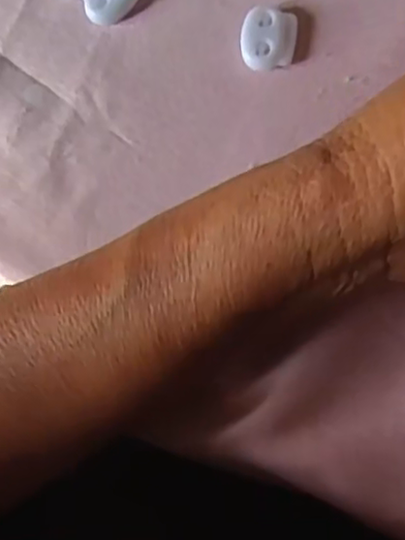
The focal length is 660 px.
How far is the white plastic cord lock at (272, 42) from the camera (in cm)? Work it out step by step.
Endpoints: (268, 7), (268, 70)
True span ≈ 2.3 cm
Apparent span = 70 − 7 = 63 px
Distance from the camera = focal length × true span ÷ apparent span = 660 × 2.3 ÷ 63 = 24.1 cm
